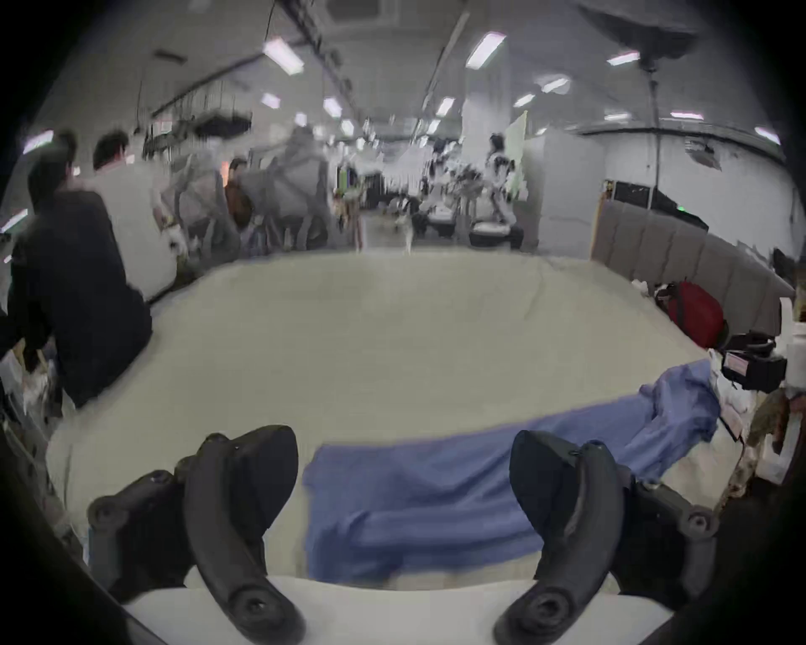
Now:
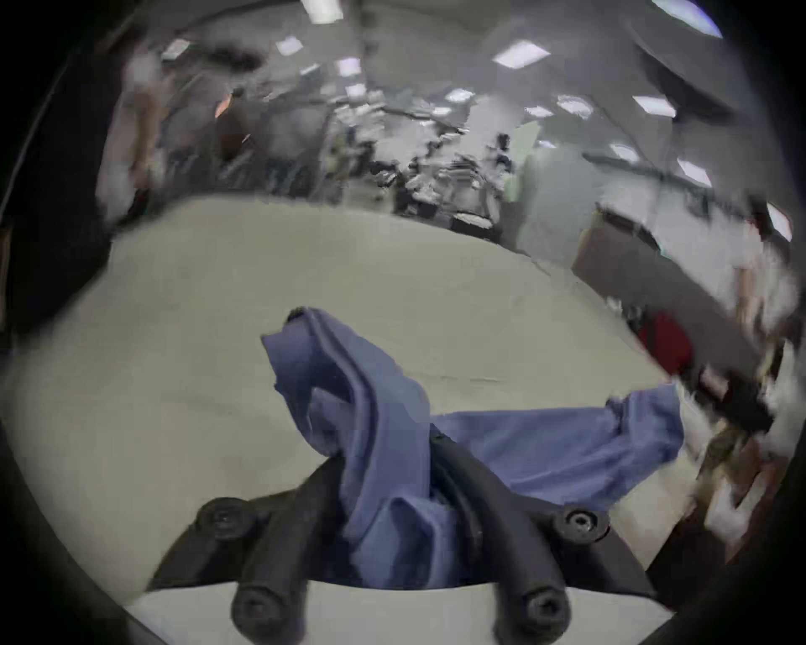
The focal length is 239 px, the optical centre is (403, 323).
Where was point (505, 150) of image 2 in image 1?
[502, 150]
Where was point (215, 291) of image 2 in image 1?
[255, 352]
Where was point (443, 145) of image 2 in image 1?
[446, 160]
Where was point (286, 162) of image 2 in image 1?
[296, 219]
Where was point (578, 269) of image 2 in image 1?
[598, 255]
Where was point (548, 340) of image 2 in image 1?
[560, 342]
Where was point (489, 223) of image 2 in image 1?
[506, 227]
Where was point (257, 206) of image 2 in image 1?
[280, 265]
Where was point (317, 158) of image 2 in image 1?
[326, 205]
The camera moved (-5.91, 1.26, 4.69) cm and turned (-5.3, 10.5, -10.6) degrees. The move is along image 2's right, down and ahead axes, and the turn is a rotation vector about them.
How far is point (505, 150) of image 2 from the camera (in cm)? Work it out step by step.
Match in image 1: (502, 150)
Lens distortion: too large to triangulate
Depth by eye: about 228.7 cm
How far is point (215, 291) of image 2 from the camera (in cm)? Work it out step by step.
Match in image 1: (255, 352)
Lens distortion: too large to triangulate
Depth by eye: about 30.4 cm
